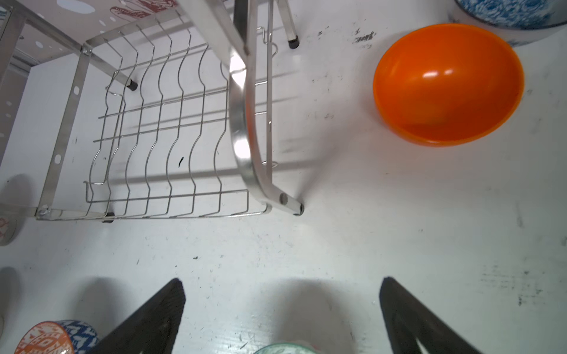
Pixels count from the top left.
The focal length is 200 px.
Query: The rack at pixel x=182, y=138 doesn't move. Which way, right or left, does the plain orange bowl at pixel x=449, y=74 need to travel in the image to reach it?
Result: Left.
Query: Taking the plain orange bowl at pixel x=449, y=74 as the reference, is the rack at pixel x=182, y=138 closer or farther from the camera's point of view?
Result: Farther.
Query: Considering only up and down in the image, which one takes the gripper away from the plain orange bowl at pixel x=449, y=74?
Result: Down.
